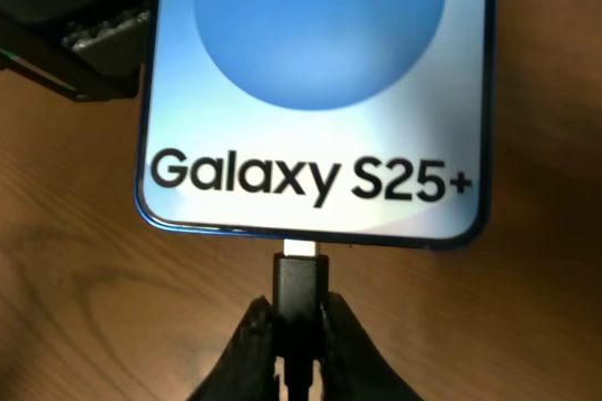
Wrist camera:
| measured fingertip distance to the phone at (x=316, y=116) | 5.6 cm. |
